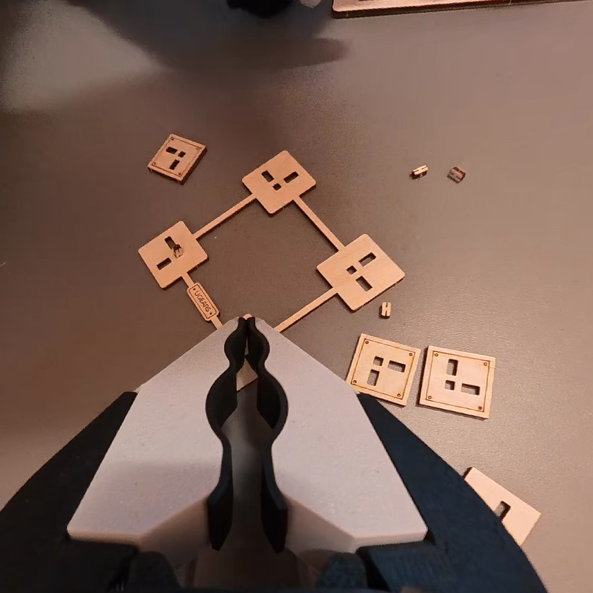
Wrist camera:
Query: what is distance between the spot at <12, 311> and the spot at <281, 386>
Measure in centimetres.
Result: Roughly 15.4 centimetres.
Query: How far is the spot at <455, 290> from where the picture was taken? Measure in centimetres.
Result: Roughly 16.0 centimetres.
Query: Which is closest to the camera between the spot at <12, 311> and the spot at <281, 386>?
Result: The spot at <281, 386>.
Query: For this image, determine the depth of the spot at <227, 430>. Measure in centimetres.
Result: Roughly 14.0 centimetres.
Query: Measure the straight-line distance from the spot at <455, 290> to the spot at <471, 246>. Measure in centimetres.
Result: Roughly 2.0 centimetres.
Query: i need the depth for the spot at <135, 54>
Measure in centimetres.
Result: Roughly 23.7 centimetres.
